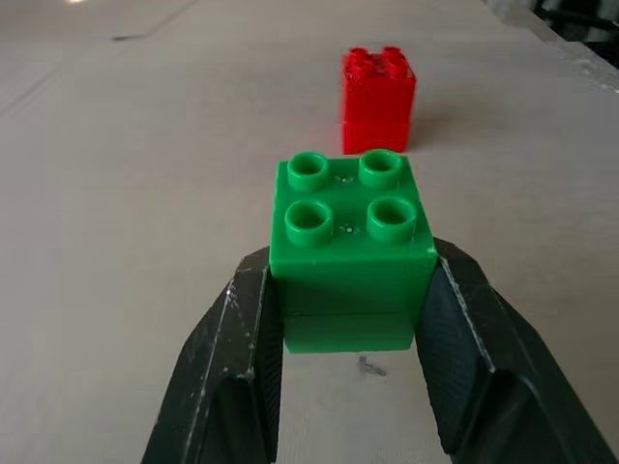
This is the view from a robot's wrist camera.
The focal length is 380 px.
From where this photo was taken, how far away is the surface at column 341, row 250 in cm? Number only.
7.6

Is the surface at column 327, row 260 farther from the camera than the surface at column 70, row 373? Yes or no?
No.

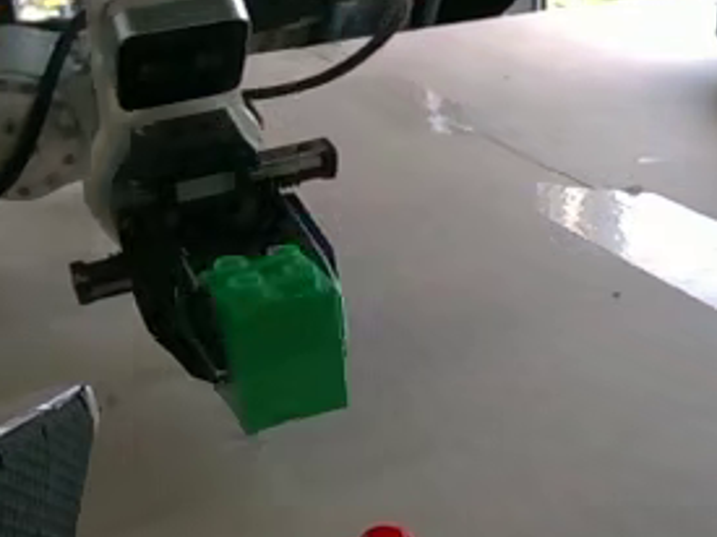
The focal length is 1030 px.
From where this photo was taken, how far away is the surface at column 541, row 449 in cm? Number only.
28.7

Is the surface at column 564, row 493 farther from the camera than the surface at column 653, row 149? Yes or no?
No.

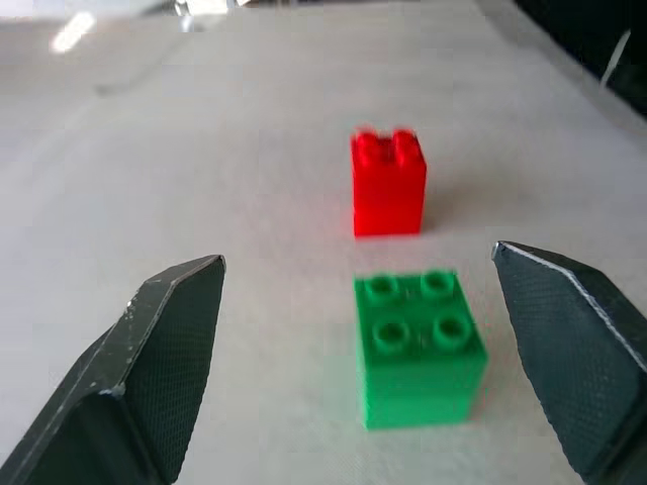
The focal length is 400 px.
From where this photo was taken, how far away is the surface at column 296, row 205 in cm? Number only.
20.7

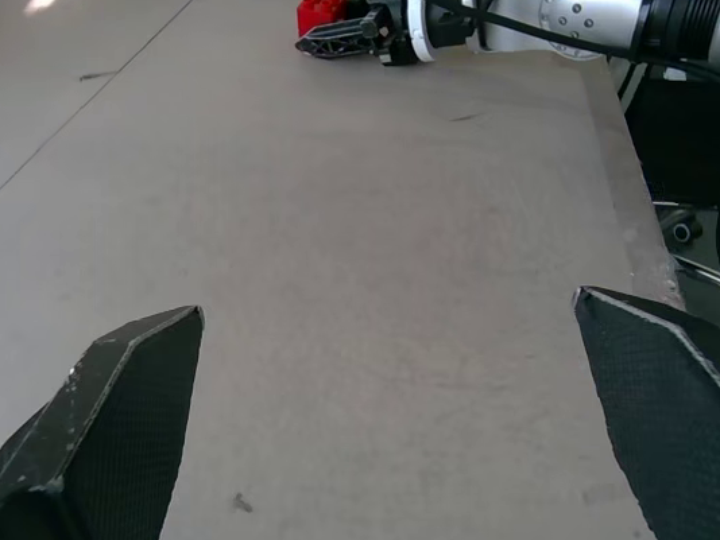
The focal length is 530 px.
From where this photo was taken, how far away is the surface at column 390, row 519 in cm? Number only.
18.6

